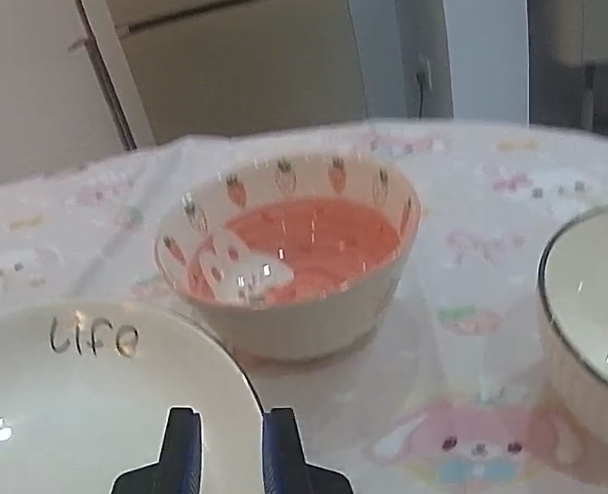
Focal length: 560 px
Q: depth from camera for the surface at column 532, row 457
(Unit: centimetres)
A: 20 centimetres
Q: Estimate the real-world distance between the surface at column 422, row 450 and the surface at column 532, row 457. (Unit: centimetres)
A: 5 centimetres
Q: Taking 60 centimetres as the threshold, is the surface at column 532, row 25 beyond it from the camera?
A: Yes
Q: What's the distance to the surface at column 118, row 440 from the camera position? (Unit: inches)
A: 8 inches
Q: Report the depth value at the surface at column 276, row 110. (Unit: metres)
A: 1.28 metres
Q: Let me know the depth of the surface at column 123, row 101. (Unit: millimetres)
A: 1493 millimetres
